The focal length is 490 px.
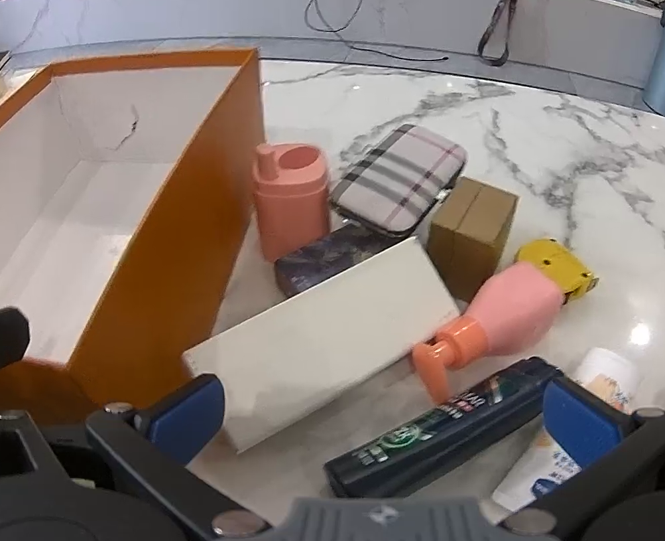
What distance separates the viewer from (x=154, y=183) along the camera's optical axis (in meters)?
0.431

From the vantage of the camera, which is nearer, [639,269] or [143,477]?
[143,477]

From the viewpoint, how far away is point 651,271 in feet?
1.139

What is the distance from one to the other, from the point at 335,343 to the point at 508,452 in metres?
0.116

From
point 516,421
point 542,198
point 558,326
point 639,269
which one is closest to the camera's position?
point 516,421

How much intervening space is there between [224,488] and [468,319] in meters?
0.167

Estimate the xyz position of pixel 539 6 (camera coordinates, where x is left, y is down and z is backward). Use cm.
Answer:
(-68.9, -91.1, -142.8)

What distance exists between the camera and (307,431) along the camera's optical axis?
0.271 meters

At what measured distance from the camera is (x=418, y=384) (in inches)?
11.41

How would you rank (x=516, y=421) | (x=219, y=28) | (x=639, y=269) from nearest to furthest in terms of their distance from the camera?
(x=516, y=421) < (x=639, y=269) < (x=219, y=28)

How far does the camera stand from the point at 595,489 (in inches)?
2.37

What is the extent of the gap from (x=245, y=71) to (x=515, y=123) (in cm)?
31.0

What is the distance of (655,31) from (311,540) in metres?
1.935

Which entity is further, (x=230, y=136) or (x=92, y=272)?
(x=92, y=272)

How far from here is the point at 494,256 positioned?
0.299 metres

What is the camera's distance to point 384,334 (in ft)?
0.910

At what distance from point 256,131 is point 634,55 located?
168.6cm

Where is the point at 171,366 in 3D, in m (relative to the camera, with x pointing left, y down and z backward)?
(0.089, 0.052, -0.261)

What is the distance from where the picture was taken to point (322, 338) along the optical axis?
10.52 inches

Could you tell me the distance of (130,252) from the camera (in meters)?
0.210

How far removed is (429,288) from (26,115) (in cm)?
37.4

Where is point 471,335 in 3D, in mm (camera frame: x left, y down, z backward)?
(-77, 37, -271)

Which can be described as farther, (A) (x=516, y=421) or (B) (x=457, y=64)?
(B) (x=457, y=64)
